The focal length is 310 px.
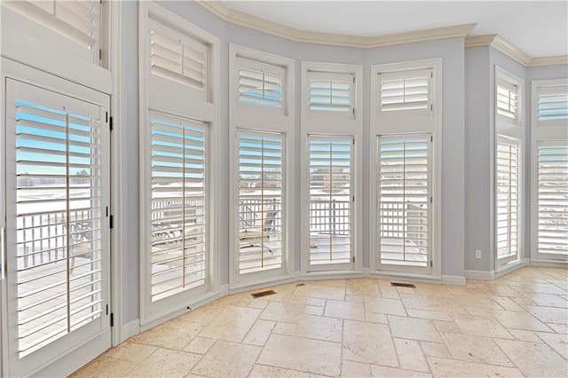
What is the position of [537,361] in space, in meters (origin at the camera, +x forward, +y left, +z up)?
(2.30, -1.87, -1.27)

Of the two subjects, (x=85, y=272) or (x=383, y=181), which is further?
(x=383, y=181)

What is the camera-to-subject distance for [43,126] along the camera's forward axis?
190 cm

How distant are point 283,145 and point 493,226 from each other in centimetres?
309

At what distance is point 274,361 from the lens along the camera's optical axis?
2.30 metres

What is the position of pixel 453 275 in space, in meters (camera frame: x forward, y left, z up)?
(4.02, -2.19, -1.11)

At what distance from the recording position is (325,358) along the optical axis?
7.67 ft

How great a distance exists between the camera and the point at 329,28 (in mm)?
3922

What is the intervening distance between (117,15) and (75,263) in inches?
74.5

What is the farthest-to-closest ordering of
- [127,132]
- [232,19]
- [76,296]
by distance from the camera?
[232,19] → [127,132] → [76,296]

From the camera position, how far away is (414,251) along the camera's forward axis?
413 centimetres

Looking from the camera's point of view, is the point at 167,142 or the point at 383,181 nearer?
the point at 167,142

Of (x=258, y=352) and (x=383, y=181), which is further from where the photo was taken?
(x=383, y=181)

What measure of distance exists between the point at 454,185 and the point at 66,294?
4177 mm

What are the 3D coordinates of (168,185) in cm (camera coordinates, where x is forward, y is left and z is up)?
(294, 109, 3)

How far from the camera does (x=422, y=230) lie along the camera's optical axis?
4.11 m

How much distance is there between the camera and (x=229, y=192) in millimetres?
3594

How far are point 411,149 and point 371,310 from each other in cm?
212

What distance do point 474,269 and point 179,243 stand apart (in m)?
3.90

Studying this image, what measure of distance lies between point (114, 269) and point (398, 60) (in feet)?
13.2

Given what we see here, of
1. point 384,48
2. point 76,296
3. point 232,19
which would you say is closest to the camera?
point 76,296

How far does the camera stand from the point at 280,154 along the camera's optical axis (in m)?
3.98

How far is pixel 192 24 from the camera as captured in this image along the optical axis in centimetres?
310
